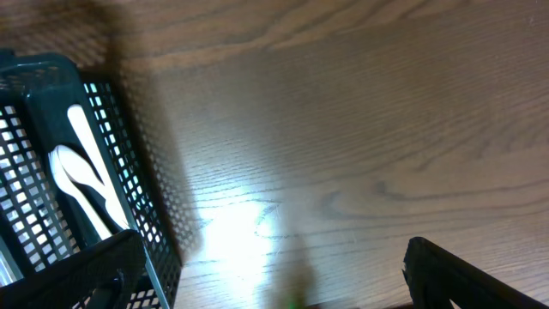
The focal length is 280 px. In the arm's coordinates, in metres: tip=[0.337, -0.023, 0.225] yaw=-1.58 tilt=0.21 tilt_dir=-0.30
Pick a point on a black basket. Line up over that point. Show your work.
Black basket: pixel (46, 228)
Going straight down, the gripper lands at: (260, 137)
Error right in the picture ~ -0.234 m
Error up in the picture ~ -0.091 m
Picture right, in the arm's axes = (cos(yaw), sin(yaw)) = (cos(-1.58), sin(-1.58)) = (-0.009, -1.000)
Picture up, in the arm's axes = (-sin(yaw), cos(yaw)) = (1.000, -0.009)
Move = error right * picture right + error up * picture up = -0.234 * (-0.009, -1.000) + (-0.091) * (1.000, -0.009) = (-0.089, 0.235) m
New position = tip + move = (0.337, -0.023) + (-0.089, 0.235) = (0.248, 0.212) m
Distance to move = sqrt((-0.089)**2 + 0.235**2) = 0.251 m
Lined up before moving (within 0.02 m)? 0.251 >= 0.02, so no
